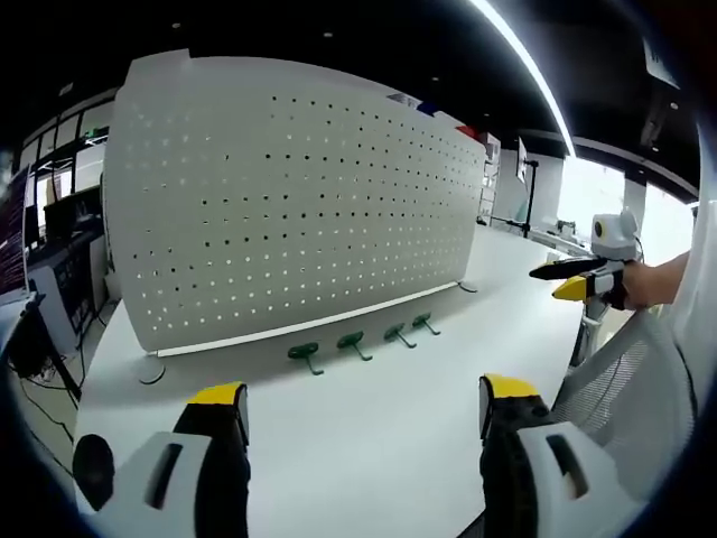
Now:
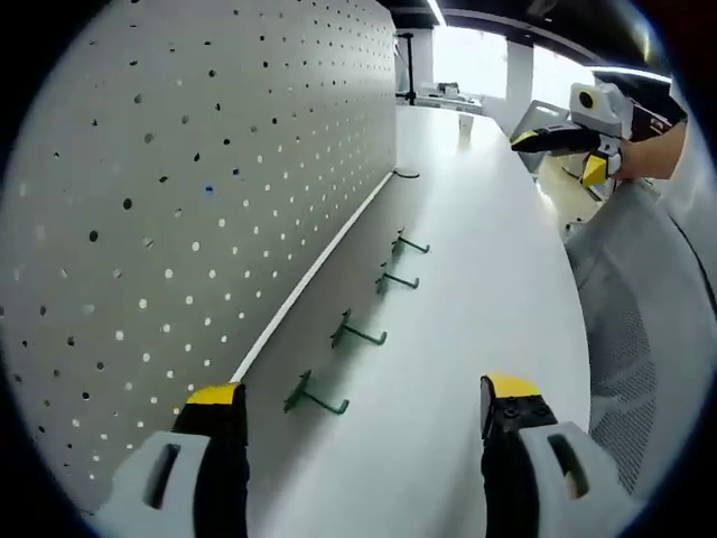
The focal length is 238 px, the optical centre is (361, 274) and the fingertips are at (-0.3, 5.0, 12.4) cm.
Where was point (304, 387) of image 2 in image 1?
[308, 354]
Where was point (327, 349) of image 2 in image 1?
[335, 345]
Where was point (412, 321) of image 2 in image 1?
[394, 361]
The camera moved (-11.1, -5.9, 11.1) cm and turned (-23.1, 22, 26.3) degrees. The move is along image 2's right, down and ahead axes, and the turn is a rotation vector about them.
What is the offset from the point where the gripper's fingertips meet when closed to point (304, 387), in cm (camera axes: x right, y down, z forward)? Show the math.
In image 1: (308, 354)
Lens distortion: small
With the camera's turn undone = (308, 354) rotated by (23.1, -22, -26.3) degrees = (233, 300)
Parallax in y = 300 - 387 = -87 px
Pixels from centre = 300 - 274 = 26 px
Depth = (focal length * move down - pixels from centre * move ahead) / parallax = (238 * (-5.9) - 26 * 11.1) / (-87) = (-1404.2 - 288.6) / (-87) = -1692.8 / (-87) = 19.5 cm
Right of the camera ≈ -5.2 cm
Down from the camera ≈ 10.4 cm
Offset = (right, down, depth) - fingertips = (-5.2, 10.4, 19.5) - (-0.3, 5.0, 12.4) = (-4.9, 5.4, 7.1) cm
Is that point where the fingertips would close? no
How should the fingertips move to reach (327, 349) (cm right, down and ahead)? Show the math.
In image 1: (335, 345)
Lens distortion: small
With the camera's turn undone = (335, 345) rotated by (23.1, -22, -26.3) degrees = (255, 278)
Parallax in x = 255 - 327 = -72 px
Pixels from centre = 255 - 361 = -106 px
Depth = (focal length * move right - pixels from centre * move ahead) / parallax = (238 * (-11.1) - (-106) * 11.1) / (-72) = (-2641.8 - (-1176.6)) / (-72) = -1465.2 / (-72) = 20.4 cm
Right of the camera ≈ -3.0 cm
Down from the camera ≈ 6.7 cm
Offset = (right, down, depth) - fingertips = (-3.0, 6.7, 20.4) - (-0.3, 5.0, 12.4) = (-2.7, 1.7, 8.0) cm
Is that point where the fingertips would close? no
